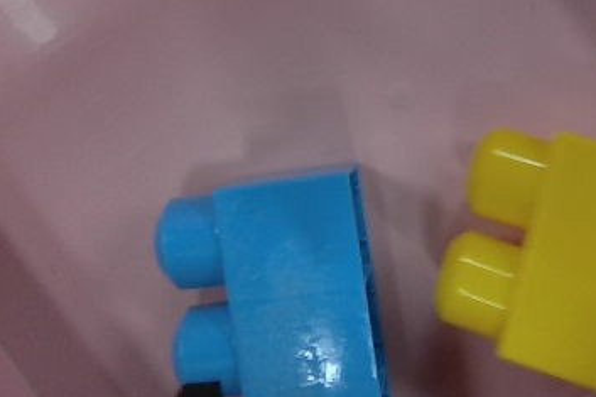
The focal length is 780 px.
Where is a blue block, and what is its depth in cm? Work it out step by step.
Position in the image: (291, 342)
Edge pixels: (174, 366), (380, 336)
Size in pixels = √((380 - 174)² + (366 - 336)²) = 208 px
Actual size ≈ 5.8 cm
Depth = focal length · actual size / size in pixels = 780 · 5.8 / 208 = 21.8 cm
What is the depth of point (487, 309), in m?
0.214
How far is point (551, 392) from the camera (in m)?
0.249
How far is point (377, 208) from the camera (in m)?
0.251
